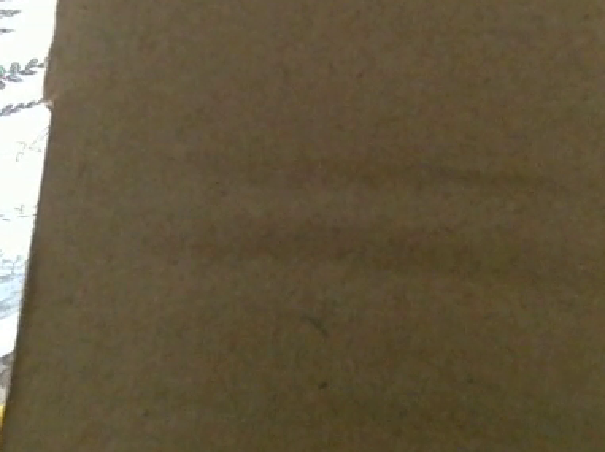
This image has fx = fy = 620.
If you stretched a string from the spot at x=115, y=99 straight to the spot at x=405, y=392, how long would it be? Answer in cm. Format: JSON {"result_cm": 3.6}
Is the spot at x=115, y=99 at a shallower depth than the spot at x=50, y=18? Format: JSON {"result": true}
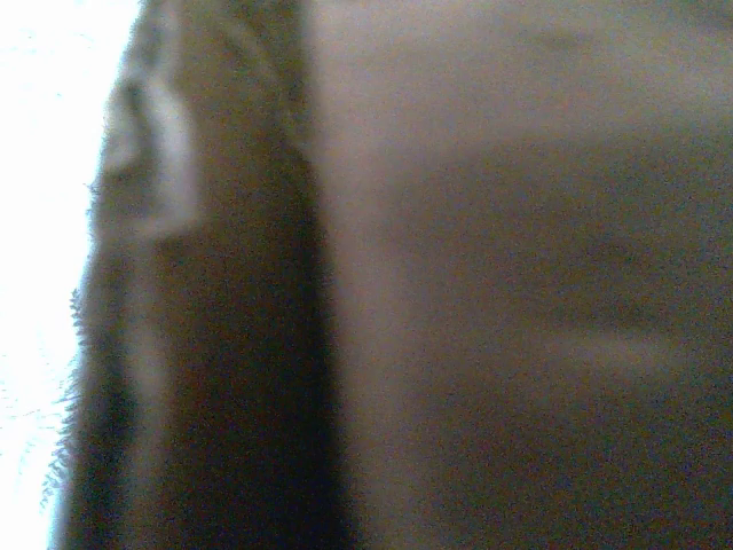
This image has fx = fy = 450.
If you stretched a string from the spot at x=32, y=424 straight to the spot at x=36, y=267, how long would it be? Answer in cm. Format: JSON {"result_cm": 7.6}
Is the spot at x=47, y=34 at a shallower depth than the spot at x=32, y=424? Format: JSON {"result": false}
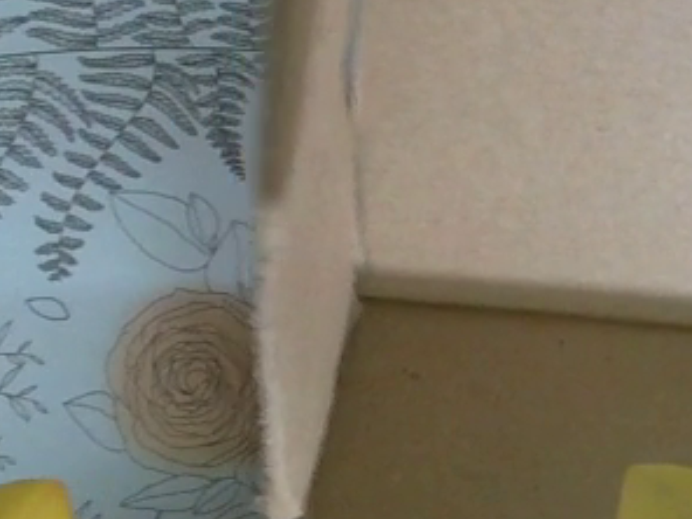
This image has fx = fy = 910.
If you stretched a string from the spot at x=459, y=15 straight to the spot at x=365, y=492, how long would it be? Answer in cm. Format: JSON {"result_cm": 10.5}
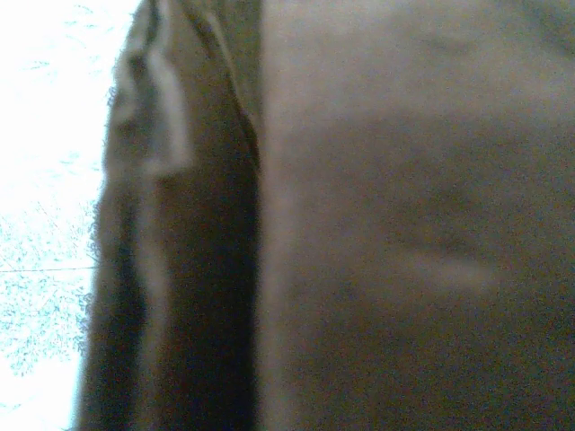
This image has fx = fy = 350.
If you stretched a string from the spot at x=52, y=338 straight to the spot at x=36, y=338, how long would it be? Answer in cm. Format: JSON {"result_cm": 0.9}
